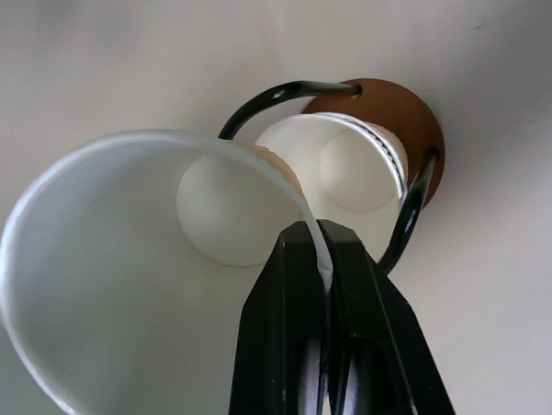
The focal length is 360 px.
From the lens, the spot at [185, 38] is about 0.289 m away.
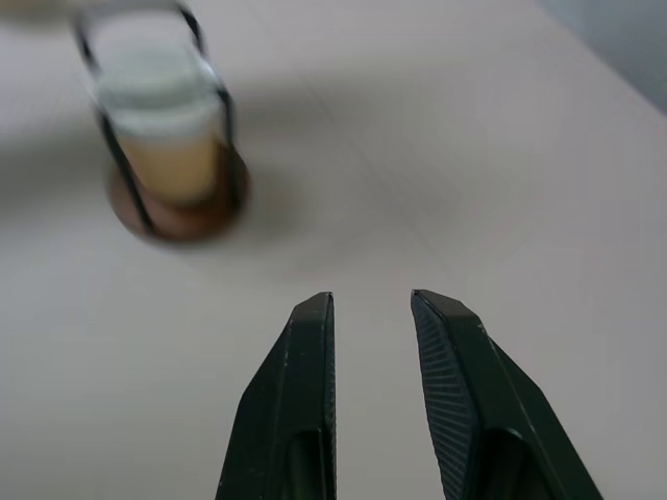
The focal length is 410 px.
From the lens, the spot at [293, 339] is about 0.074 m away.
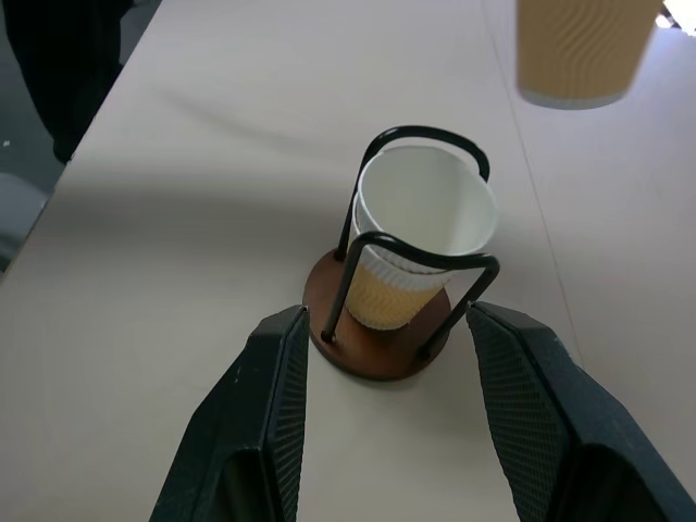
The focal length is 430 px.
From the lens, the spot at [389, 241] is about 0.194 m away.
